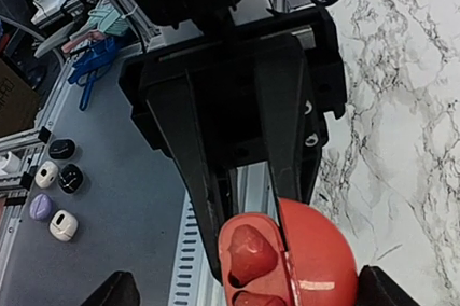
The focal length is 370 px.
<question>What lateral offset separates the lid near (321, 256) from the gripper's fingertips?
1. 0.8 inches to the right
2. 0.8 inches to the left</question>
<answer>1</answer>
